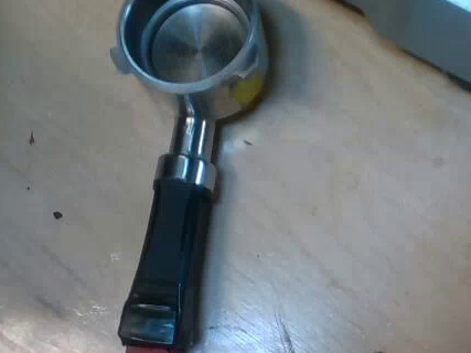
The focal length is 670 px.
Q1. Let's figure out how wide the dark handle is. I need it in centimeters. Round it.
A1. I'd put it at 3 centimetres.

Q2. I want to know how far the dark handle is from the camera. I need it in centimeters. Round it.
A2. About 28 centimetres.

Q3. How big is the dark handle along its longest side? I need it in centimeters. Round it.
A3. About 7 centimetres.

